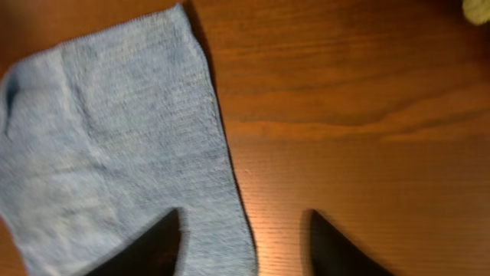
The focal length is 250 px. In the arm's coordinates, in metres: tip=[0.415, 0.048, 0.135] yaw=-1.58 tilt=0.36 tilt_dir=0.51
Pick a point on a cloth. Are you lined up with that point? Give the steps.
Cloth: at (115, 157)
Where the gripper would land: (271, 155)
Offset right in the image ≈ -0.168 m
Offset up in the image ≈ -0.010 m
Image right, in the arm's axes = (cos(yaw), sin(yaw)) = (cos(-1.58), sin(-1.58)) = (-0.009, -1.000)
Image up, in the arm's axes = (-sin(yaw), cos(yaw)) = (1.000, -0.009)
Move = offset right * image right + offset up * image up = -0.168 * (-0.009, -1.000) + (-0.010) * (1.000, -0.009) = (-0.008, 0.168) m
New position = tip + move = (0.415, 0.048) + (-0.008, 0.168) = (0.407, 0.216) m
Length of the move = sqrt((-0.008)^2 + 0.168^2) = 0.168 m
Lined up (within 0.02 m)? 0.168 >= 0.02, so no
